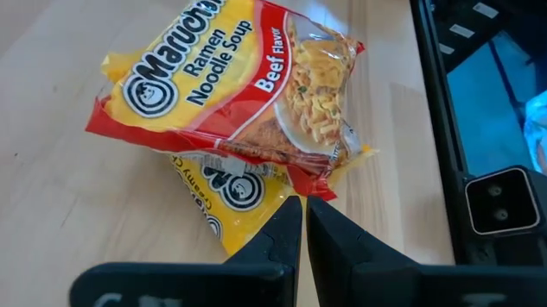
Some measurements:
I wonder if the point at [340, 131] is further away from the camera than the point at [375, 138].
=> Nope
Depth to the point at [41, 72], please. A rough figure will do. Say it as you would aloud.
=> Eighteen centimetres
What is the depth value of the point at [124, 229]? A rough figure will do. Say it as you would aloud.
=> Fifteen centimetres
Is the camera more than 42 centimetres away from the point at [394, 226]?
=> Nope
